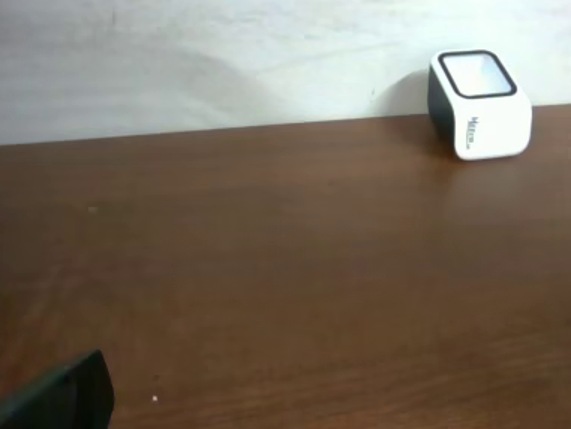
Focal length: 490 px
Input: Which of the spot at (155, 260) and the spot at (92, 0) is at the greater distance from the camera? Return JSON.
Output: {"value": "spot at (92, 0)"}
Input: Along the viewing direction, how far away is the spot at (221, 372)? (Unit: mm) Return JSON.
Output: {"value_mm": 313}
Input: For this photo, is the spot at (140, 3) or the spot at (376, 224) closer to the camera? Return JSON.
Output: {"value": "spot at (376, 224)"}
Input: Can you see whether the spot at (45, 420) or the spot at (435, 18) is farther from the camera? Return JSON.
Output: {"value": "spot at (435, 18)"}
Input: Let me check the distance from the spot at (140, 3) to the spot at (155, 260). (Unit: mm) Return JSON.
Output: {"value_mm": 304}
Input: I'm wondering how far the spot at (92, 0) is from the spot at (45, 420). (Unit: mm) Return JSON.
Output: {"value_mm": 561}
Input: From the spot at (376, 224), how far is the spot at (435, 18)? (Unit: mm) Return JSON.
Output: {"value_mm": 293}
